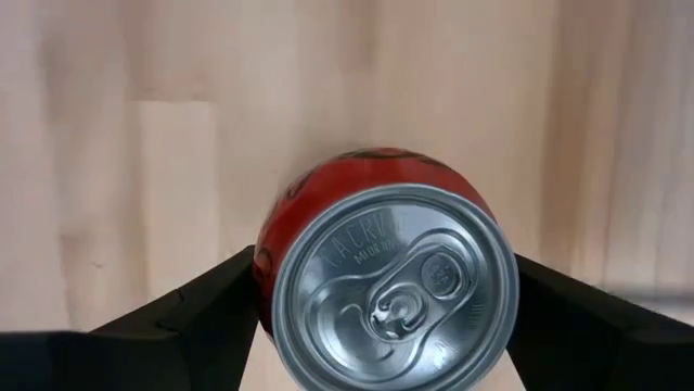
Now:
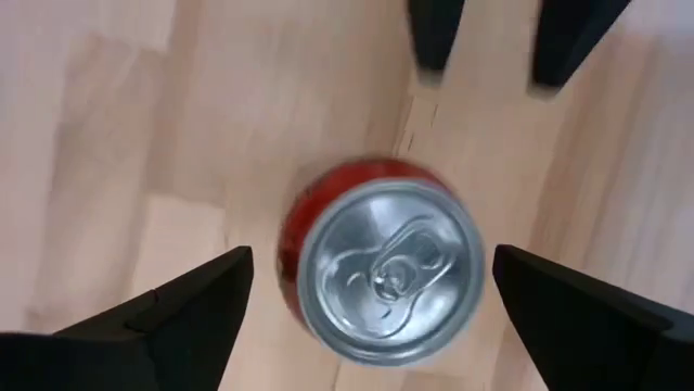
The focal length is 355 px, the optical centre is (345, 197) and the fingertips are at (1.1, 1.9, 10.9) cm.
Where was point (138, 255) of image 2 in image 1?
[144, 164]
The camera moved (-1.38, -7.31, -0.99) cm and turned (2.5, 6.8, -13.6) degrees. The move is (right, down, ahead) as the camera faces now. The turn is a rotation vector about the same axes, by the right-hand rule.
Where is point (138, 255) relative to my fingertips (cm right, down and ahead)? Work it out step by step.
In image 1: (144, 164)
Lens distortion: small
With the camera's turn undone = (144, 164) rotated by (-2.5, -6.8, 13.6) degrees = (99, 123)
Disparity in y = 123 - 255 = -132 px
Pixels from centre = 123 - 197 = -74 px
Depth = (focal length * move down - pixels from centre * move ahead) / disparity = (355 * (-7.31) - (-74) * (-0.99)) / (-132) = (-2595.05 - 73.26) / (-132) = -2668.31 / (-132) = 20.2 cm
Right of the camera = (x - centre x) * depth / focal length = (138 - 345) * 20.2 / 355 = -11.8 cm
Down from the camera = (y - centre y) * depth / focal length = (255 - 197) * 20.2 / 355 = 3.3 cm
From the fingertips = (right, down, depth) - fingertips = (-11.8, 3.3, 20.2) - (1.1, 1.9, 10.9) = (-12.9, 1.4, 9.3) cm
Between the fingers? no
